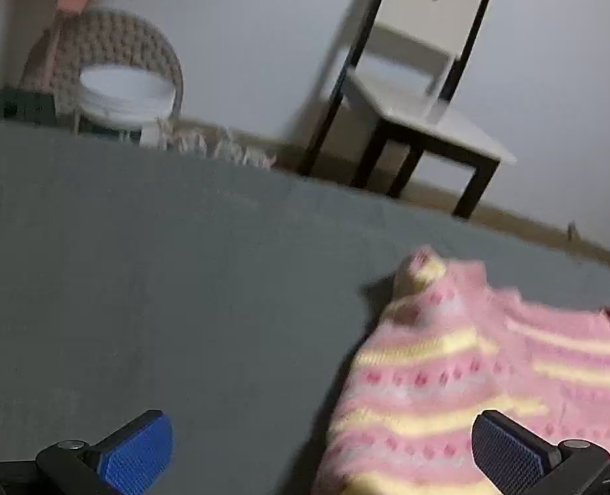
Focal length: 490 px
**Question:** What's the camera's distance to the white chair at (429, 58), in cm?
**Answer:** 145.6 centimetres.

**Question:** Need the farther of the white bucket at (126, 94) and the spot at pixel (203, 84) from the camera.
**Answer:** The spot at pixel (203, 84).

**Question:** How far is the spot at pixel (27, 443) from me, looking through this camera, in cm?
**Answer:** 17.2 centimetres.

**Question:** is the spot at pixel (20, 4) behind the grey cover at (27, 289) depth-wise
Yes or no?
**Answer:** Yes.

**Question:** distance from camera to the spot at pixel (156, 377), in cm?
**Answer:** 22.9 centimetres.

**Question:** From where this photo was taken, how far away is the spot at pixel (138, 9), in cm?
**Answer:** 126.3 centimetres.

